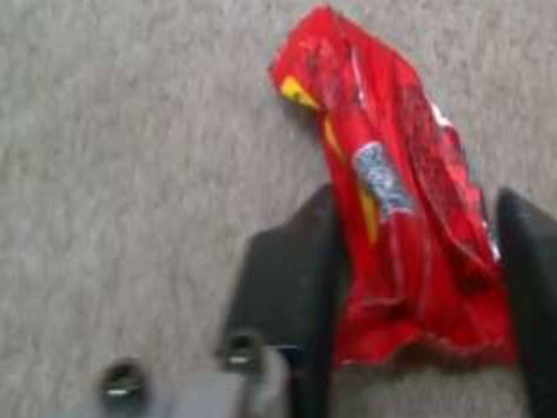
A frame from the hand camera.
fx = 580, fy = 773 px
Which is further off, the point at column 532, row 242 or the point at column 350, row 197?
Answer:
In this photo, of the point at column 532, row 242 and the point at column 350, row 197, the more distant one is the point at column 350, row 197.
Which is further off, the red packet @ column 399, row 207 or the point at column 311, row 146?
Answer:
In this photo, of the red packet @ column 399, row 207 and the point at column 311, row 146, the more distant one is the point at column 311, row 146.
Which is further off, the point at column 467, row 214 or the point at column 226, row 83?
Answer:
In this photo, of the point at column 467, row 214 and the point at column 226, row 83, the more distant one is the point at column 226, row 83.
How far is the point at column 442, row 407 from where the picture was taken?
Answer:
The estimated depth of the point at column 442, row 407 from the camera is 13.1 centimetres.
